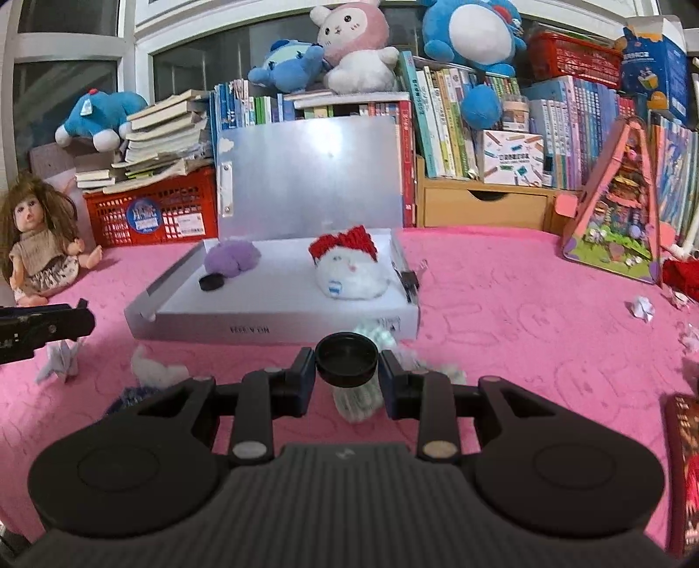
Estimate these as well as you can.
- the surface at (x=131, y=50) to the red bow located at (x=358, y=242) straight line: 91.4 centimetres.
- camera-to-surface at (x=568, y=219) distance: 47.9 centimetres.
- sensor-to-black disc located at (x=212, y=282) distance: 39.1 centimetres.
